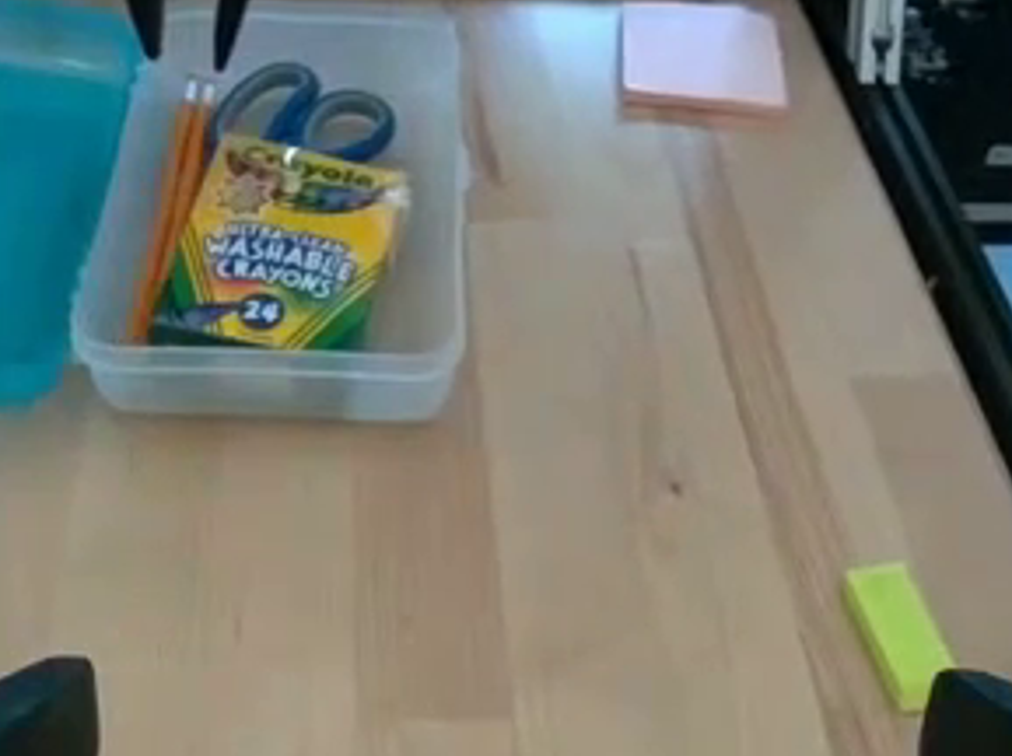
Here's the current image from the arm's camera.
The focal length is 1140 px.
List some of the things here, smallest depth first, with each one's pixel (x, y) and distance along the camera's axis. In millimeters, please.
yellow eraser: [887, 603]; 363 mm
clear plastic container: [404, 369]; 375 mm
yellow crayon box: [281, 246]; 401 mm
orange pencil: [183, 166]; 440 mm
blue scissors: [309, 113]; 487 mm
pink sticky note pad: [716, 57]; 542 mm

